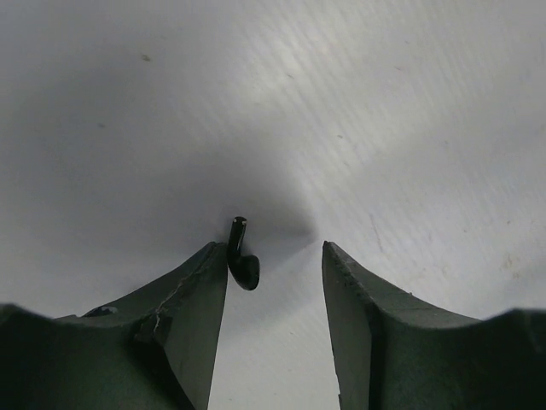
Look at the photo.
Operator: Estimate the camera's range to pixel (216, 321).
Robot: The camera is 12.3cm from pixel (216, 321).
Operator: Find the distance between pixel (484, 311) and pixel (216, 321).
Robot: It comes to 17.1cm.
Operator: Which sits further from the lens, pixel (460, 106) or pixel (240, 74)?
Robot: Pixel (460, 106) is the more distant one.
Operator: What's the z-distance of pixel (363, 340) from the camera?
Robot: I'd say 7.7cm.
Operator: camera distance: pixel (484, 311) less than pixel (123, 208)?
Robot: nope
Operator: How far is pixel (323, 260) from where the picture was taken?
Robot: That's 14.1cm.
